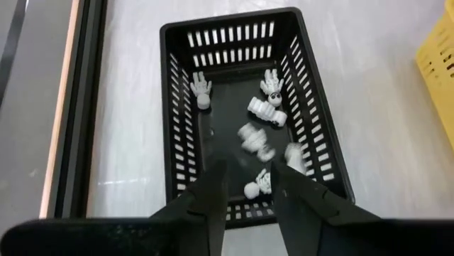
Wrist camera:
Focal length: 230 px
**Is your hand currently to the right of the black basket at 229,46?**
Yes

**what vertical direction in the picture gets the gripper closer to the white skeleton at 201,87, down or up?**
up

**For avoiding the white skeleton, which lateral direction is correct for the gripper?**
right

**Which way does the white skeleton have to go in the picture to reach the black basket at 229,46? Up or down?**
up

